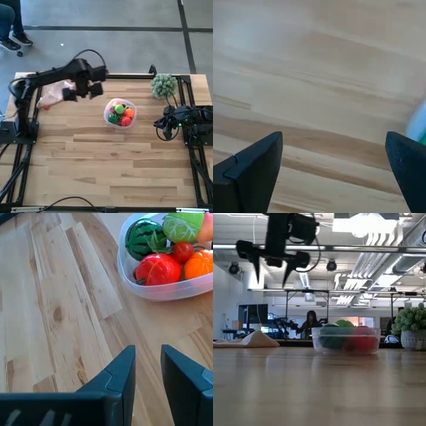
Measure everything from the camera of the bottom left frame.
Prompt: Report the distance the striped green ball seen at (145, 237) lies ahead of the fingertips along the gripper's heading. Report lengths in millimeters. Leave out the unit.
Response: 204

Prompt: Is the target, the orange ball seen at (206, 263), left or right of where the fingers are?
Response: right

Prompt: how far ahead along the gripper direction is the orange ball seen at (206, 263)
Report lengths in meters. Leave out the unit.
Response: 0.169

